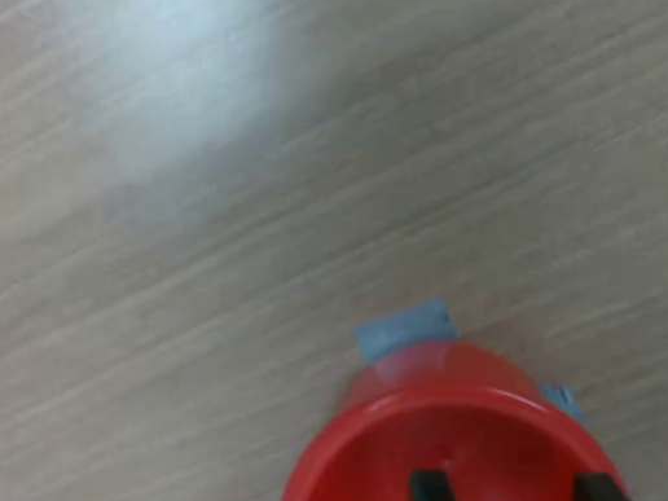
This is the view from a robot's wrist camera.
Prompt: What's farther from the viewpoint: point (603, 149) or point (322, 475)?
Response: Point (603, 149)

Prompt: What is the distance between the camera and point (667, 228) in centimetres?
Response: 26.6 cm

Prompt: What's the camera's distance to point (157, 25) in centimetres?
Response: 27.1 cm

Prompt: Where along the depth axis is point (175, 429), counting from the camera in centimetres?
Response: 29.3 cm

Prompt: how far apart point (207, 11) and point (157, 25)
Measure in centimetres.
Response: 1.8 cm

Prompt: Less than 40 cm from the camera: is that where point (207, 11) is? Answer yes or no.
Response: Yes

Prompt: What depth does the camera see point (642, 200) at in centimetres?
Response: 26.5 cm

